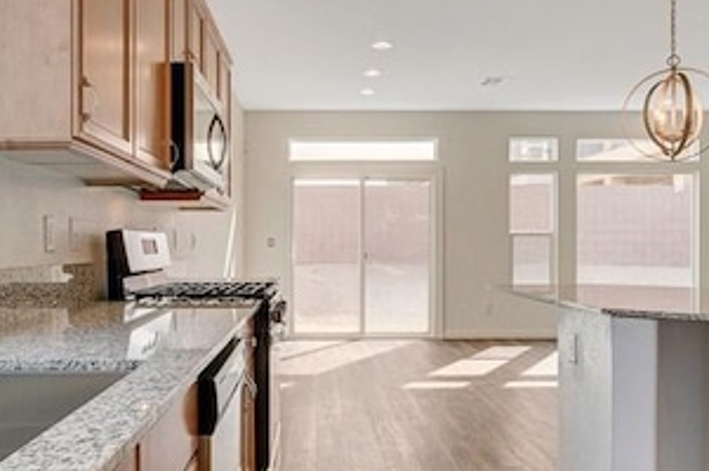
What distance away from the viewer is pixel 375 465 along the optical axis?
345 centimetres

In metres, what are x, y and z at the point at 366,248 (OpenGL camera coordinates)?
(0.12, -0.15, -7.89)

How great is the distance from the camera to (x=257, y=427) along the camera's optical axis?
258 cm

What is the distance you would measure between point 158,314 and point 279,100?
5317 mm

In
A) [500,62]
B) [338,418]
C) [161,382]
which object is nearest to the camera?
[161,382]

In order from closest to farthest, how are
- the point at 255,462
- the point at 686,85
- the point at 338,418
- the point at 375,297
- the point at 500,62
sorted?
the point at 255,462 → the point at 686,85 → the point at 338,418 → the point at 500,62 → the point at 375,297

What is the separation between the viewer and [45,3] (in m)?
1.67

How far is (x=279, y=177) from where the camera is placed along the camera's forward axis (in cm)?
782

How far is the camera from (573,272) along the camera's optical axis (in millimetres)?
8080

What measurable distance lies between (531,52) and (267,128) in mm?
3288

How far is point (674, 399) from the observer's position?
258 cm

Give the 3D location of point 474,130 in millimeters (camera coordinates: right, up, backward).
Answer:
(1356, 1194, -7969)

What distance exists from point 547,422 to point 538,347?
3191 mm

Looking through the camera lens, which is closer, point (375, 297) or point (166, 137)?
point (166, 137)

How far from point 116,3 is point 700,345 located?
8.00ft

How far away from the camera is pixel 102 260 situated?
297cm

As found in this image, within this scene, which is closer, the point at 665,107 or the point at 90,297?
the point at 90,297

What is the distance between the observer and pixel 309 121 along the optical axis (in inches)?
309

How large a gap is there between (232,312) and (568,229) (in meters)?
6.43

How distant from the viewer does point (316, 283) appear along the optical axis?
7.85 m

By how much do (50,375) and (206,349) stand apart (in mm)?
329

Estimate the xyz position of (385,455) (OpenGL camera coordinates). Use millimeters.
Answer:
(154, -1157, -3610)

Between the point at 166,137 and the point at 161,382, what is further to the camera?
the point at 166,137
